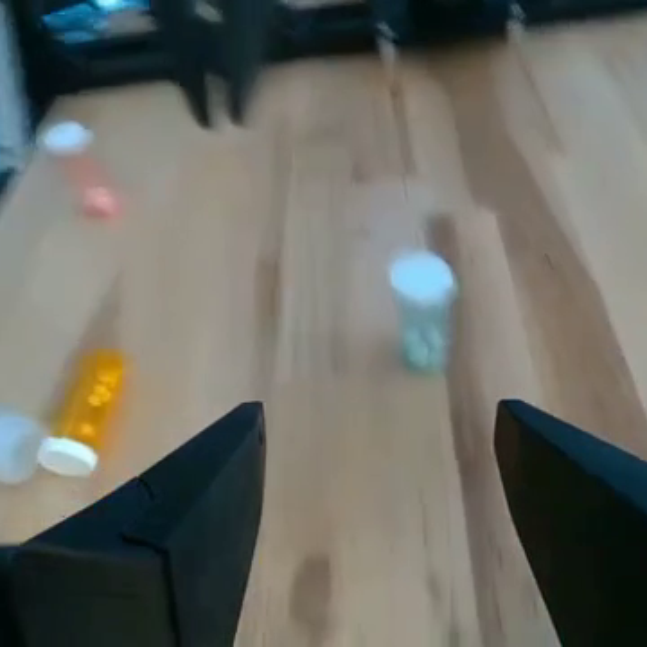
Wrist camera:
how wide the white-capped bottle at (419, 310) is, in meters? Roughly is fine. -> 0.02 meters.
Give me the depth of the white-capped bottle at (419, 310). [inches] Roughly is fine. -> 10 inches.
